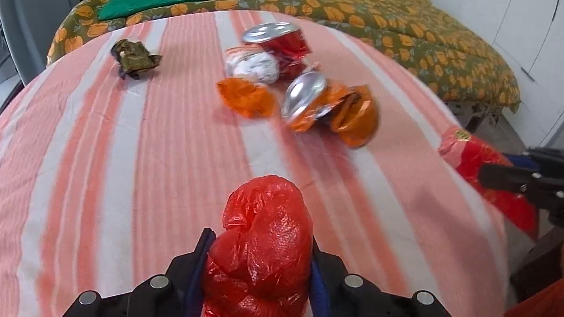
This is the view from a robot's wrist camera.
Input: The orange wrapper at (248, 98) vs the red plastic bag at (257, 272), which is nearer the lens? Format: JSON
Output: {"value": "red plastic bag"}
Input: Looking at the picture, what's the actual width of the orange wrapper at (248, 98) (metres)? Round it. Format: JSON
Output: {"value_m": 0.03}
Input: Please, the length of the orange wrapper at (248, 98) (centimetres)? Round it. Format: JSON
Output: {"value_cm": 5}
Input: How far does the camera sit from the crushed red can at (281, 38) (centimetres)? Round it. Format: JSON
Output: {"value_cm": 22}
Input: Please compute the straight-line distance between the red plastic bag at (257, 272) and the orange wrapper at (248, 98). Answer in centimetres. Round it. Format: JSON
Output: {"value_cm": 15}
